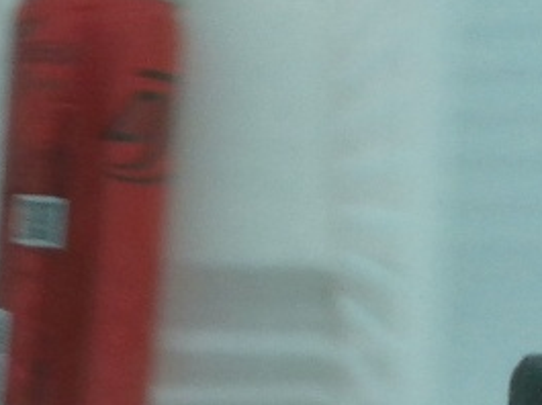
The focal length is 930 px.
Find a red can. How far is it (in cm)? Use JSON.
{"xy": [80, 211], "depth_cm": 26.1}
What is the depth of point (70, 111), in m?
0.260
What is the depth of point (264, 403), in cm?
32.3
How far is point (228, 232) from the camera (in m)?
0.326
